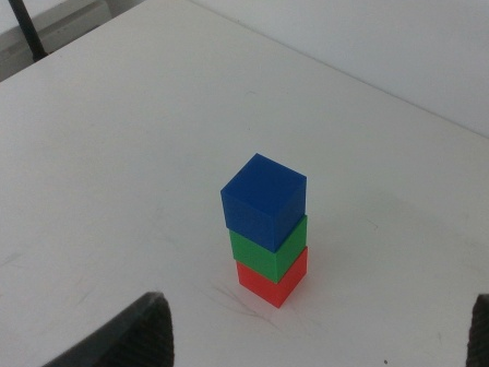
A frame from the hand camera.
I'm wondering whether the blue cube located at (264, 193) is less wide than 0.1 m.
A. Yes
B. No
A
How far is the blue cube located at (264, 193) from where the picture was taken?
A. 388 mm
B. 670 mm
A
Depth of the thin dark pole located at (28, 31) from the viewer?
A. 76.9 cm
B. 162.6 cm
A
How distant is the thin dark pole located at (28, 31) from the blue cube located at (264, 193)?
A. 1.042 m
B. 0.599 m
B
